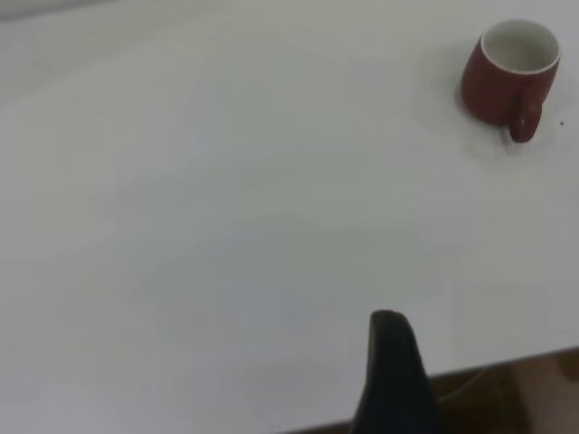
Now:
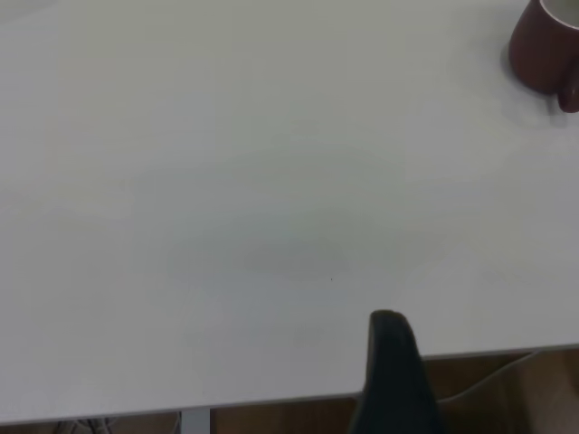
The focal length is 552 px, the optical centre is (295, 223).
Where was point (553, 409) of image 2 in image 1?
[545, 395]
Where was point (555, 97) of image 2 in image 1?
[506, 128]
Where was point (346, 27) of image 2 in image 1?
[313, 79]
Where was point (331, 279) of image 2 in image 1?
[324, 318]
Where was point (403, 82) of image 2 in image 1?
[369, 127]
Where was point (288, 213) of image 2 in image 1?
[278, 260]
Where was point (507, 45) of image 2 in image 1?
[459, 83]
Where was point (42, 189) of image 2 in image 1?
[50, 261]
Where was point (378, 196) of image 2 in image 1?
[358, 236]
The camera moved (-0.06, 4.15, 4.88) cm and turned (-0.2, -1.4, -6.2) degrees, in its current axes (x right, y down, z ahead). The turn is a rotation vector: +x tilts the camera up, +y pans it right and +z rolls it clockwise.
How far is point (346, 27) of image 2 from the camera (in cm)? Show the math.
In image 1: (313, 79)
Lens distortion: small
With the camera's turn undone = (313, 79) rotated by (0.2, 1.4, 6.2) degrees = (342, 80)
Shift in y = 80 − 27 = 53 px
Pixels from centre = 80 − 223 = -143 px
Depth = (focal length × move down − pixels from centre × move ahead) ÷ shift = (552 × 4.15 − (-143) × 4.88) ÷ 53 = (2290.8 − (-697.84)) ÷ 53 = 2988.64 ÷ 53 = 56.4 cm
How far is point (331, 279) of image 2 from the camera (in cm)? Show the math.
In image 1: (324, 318)
Lens distortion: small
With the camera's turn undone = (324, 318) rotated by (0.2, 1.4, 6.2) degrees = (327, 319)
Shift in y = 319 − 279 = 40 px
Pixels from centre = 319 − 223 = 96 px
Depth = (focal length × move down − pixels from centre × move ahead) ÷ shift = (552 × 4.15 − 96 × 4.88) ÷ 40 = (2290.8 − 468.48) ÷ 40 = 1822.32 ÷ 40 = 45.6 cm
